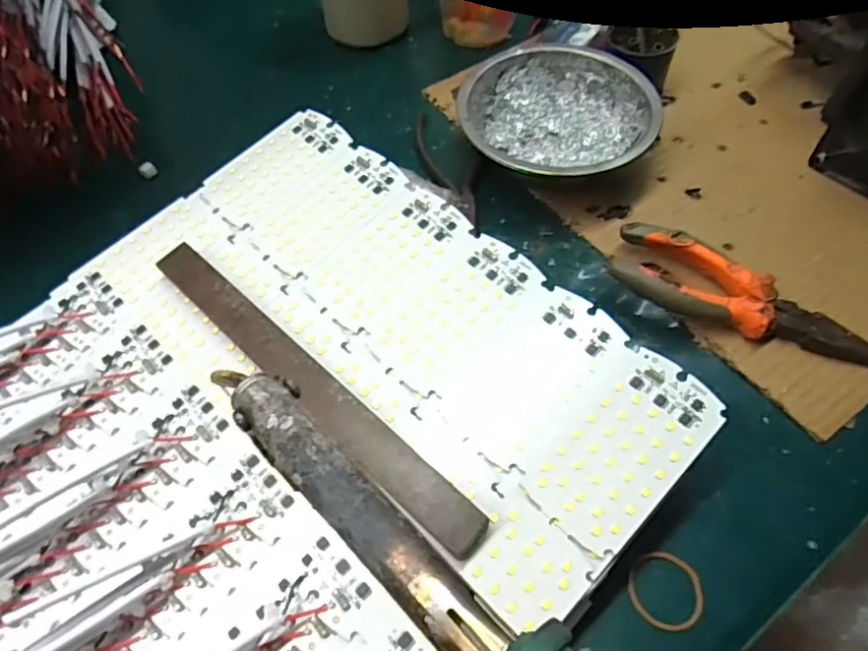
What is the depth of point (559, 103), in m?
0.379
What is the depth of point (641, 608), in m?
0.259
